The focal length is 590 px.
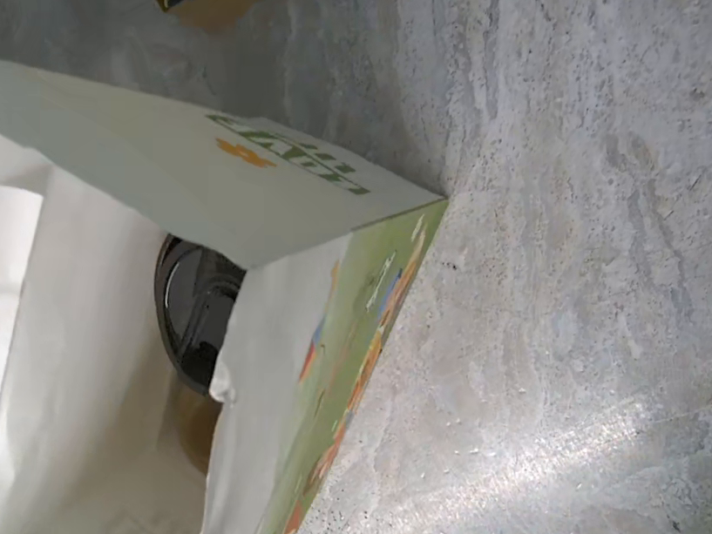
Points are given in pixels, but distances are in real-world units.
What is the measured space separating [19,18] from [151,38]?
113mm

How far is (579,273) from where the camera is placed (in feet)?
1.16

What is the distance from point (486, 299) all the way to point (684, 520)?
0.523 ft

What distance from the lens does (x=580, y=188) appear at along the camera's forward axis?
34.8 centimetres

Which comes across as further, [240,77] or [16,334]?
[240,77]

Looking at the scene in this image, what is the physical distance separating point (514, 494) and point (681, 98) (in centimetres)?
22.5

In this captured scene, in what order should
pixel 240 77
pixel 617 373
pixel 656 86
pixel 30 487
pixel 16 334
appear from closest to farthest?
pixel 16 334, pixel 30 487, pixel 656 86, pixel 617 373, pixel 240 77

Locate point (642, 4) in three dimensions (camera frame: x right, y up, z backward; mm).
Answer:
(137, 120, -330)

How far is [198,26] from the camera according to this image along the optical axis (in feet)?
1.25

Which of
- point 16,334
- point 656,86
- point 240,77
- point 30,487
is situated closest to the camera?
point 16,334

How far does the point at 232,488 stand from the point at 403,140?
25.7 centimetres

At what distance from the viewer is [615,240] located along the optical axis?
0.35 meters

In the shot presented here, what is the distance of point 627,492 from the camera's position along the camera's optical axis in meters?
0.36

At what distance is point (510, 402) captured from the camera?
1.221ft

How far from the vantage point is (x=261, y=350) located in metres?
0.14

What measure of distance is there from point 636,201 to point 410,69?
138 millimetres

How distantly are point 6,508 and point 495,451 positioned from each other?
0.28m

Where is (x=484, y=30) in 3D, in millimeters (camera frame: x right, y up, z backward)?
(66, 119, -347)

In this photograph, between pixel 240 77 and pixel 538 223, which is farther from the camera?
pixel 240 77

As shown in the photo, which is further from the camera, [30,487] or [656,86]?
[656,86]

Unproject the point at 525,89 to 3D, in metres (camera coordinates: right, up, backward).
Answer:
(0.087, 0.088, -0.347)

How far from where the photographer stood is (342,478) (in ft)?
1.33

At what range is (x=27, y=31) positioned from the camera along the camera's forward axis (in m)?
0.41
